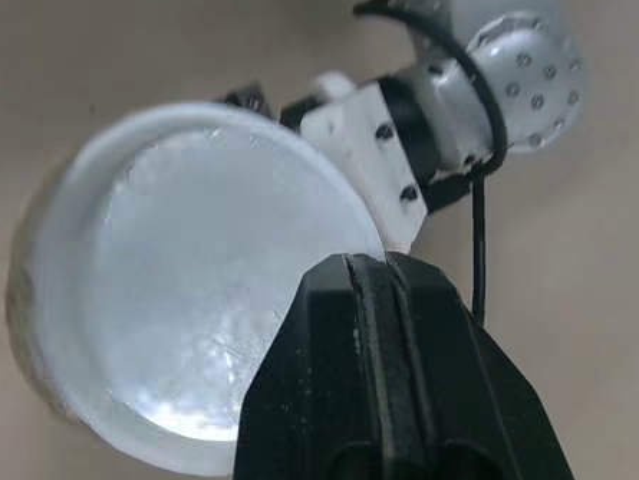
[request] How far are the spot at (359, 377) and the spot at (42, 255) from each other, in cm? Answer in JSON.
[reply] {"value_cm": 6.7}
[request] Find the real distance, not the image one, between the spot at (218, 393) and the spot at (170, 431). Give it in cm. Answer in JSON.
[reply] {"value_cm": 1.1}
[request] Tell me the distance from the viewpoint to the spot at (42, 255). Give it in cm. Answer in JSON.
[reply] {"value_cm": 10.1}
